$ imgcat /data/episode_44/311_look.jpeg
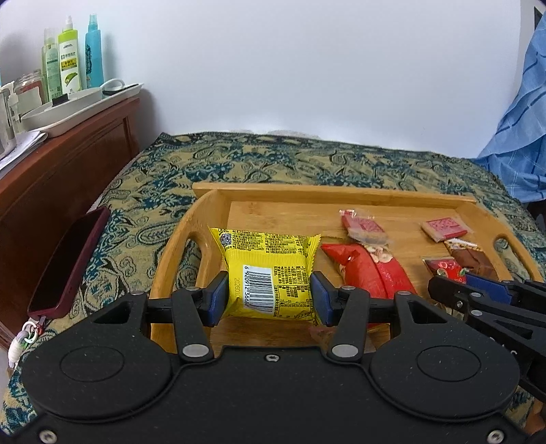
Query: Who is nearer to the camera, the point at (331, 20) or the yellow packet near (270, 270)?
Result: the yellow packet near (270, 270)
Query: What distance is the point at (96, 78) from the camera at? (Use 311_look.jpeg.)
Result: 15.8 in
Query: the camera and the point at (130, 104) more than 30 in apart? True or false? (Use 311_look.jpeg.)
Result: false
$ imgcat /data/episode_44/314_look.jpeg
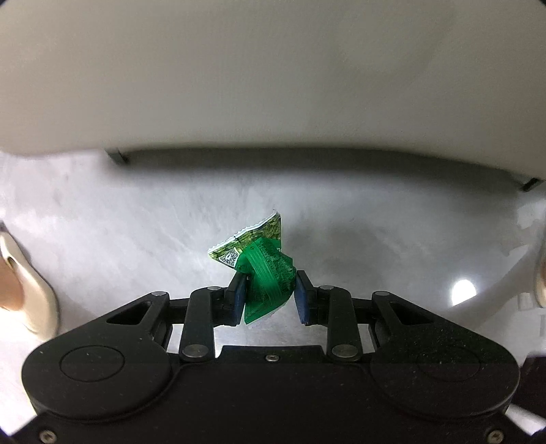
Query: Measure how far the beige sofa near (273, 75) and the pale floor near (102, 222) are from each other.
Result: 11.1 in
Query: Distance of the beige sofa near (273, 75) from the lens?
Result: 5.2 in
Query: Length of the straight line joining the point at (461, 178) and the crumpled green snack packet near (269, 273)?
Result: 11.3 in
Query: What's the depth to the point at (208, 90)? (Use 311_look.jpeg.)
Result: 19.5 in
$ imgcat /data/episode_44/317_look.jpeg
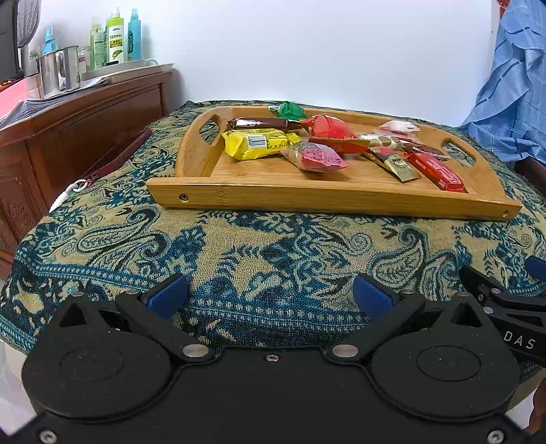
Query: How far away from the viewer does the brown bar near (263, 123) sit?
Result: 11.7 in
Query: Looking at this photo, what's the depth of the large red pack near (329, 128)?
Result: 10.0 in
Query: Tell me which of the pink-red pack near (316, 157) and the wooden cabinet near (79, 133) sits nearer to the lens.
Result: the pink-red pack
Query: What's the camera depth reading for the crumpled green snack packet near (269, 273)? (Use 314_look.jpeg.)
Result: 5.5 in
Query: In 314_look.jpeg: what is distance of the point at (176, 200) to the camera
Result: 11.7 in
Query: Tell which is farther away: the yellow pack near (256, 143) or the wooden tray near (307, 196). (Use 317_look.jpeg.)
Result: the yellow pack
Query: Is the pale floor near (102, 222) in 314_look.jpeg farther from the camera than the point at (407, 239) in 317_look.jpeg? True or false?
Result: true
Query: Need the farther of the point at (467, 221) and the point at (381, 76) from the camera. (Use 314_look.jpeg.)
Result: the point at (467, 221)
